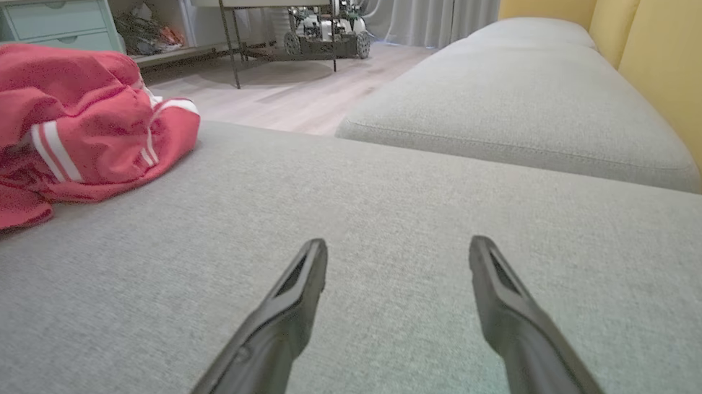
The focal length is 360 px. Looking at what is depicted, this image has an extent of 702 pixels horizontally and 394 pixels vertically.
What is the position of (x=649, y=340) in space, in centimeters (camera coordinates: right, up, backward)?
(13.5, -6.5, -14.2)

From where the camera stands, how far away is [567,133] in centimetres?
47.3

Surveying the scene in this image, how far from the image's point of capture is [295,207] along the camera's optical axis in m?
0.259

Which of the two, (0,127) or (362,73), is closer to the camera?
(0,127)

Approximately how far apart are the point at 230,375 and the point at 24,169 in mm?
312

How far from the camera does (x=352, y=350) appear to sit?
154 mm

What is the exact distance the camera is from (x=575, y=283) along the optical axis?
17.5 centimetres

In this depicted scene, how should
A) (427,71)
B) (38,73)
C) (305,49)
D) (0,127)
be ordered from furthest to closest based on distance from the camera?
(305,49) > (427,71) > (38,73) > (0,127)

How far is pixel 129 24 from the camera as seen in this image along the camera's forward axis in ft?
7.491

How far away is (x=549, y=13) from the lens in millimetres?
2226

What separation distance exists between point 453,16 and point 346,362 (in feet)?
12.344

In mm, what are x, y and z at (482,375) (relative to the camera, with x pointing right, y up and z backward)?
(53, -73, -137)

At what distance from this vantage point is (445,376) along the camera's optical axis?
13.9 cm

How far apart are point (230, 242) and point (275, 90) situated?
2008 millimetres

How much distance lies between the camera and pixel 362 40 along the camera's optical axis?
2.933 m

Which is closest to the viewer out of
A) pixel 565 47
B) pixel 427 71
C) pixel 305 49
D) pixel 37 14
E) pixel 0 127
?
pixel 0 127

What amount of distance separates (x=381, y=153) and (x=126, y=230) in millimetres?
222

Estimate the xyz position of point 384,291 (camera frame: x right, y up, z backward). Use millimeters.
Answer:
(17, -49, -181)

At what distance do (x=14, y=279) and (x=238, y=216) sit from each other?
12.7cm

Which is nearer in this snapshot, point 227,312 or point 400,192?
point 227,312

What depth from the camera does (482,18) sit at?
3222 mm

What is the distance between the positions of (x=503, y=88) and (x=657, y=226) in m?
0.438

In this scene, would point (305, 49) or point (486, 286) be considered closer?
point (486, 286)
